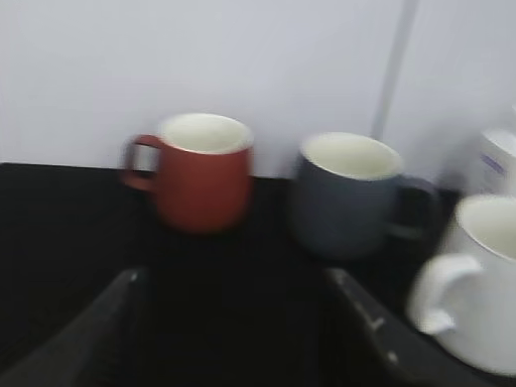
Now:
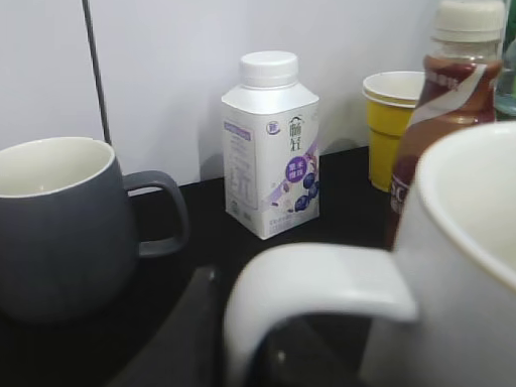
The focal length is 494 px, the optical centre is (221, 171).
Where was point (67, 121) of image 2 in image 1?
[350, 119]
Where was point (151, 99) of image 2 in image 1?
[419, 117]
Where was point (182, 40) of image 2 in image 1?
[463, 78]
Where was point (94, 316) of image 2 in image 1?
[351, 266]
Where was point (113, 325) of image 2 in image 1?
[365, 276]
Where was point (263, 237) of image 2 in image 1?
hidden
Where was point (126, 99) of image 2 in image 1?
[400, 113]
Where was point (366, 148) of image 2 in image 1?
out of view
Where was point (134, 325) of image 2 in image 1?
[381, 281]
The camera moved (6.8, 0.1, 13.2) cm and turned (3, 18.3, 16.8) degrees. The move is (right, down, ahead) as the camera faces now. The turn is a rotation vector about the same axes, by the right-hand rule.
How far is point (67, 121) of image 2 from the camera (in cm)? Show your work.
Match in image 1: (350, 119)
Lens distortion: small
With the camera's turn undone = (350, 119) rotated by (-3, -18.3, -16.8) degrees = (175, 135)
Disparity in x = 175 - 67 = 108 px
Pixels from centre = 175 - 221 = -46 px
Depth = (focal length * move right - pixels from centre * move ahead) / disparity = (494 * 6.8 - (-46) * 13.2) / 108 = (3359.2 - (-607.2)) / 108 = 3966.4 / 108 = 36.7 cm
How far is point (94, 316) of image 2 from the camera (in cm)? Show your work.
Match in image 1: (351, 266)
Lens distortion: small
With the camera's turn undone = (351, 266) rotated by (-3, -18.3, -16.8) degrees = (218, 271)
Disparity in x = 218 - 94 = 124 px
Pixels from centre = 218 - 221 = -3 px
Depth = (focal length * move right - pixels from centre * move ahead) / disparity = (494 * 6.8 - (-3) * 13.2) / 124 = (3359.2 - (-39.6)) / 124 = 3398.8 / 124 = 27.4 cm
